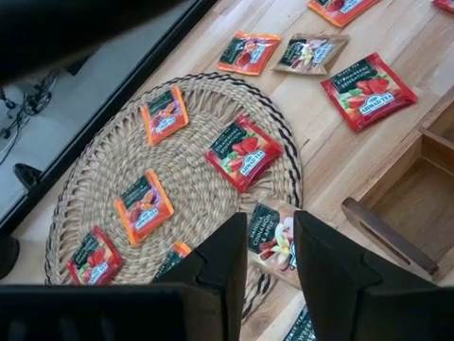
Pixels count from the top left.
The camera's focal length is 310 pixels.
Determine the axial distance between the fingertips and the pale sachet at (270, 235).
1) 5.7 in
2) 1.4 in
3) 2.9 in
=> 1
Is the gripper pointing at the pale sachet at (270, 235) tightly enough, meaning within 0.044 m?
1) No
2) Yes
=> 1
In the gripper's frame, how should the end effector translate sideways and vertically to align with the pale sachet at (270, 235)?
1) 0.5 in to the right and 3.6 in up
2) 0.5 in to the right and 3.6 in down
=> 2
